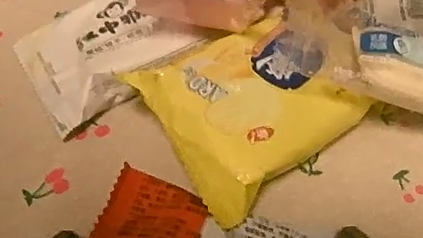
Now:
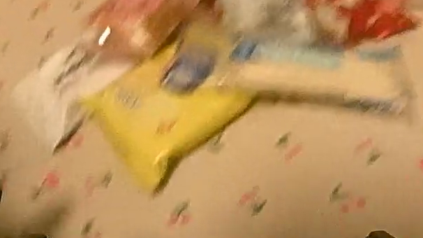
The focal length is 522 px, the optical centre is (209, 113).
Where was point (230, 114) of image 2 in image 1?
[338, 130]
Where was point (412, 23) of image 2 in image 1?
out of view
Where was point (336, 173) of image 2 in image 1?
out of view
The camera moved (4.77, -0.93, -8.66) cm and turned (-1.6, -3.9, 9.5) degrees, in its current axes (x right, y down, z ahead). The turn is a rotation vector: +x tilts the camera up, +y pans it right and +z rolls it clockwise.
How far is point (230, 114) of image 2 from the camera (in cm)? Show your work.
In image 1: (338, 130)
Lens distortion: small
With the camera's turn undone = (338, 130) rotated by (1.6, 3.9, -9.5) degrees = (376, 91)
Parallax in x = 376 - 230 = 146 px
Pixels from centre = 376 - 209 = 167 px
Depth = (focal length × move right - pixels from centre × move ahead) / parallax = (522 × 4.77 - 167 × (-8.66)) / 146 = (2489.94 - (-1446.22)) / 146 = 3936.16 / 146 = 27.0 cm
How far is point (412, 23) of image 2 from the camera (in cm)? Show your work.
In image 1: out of view, so can't triangulate
Depth ≈ 29.2 cm
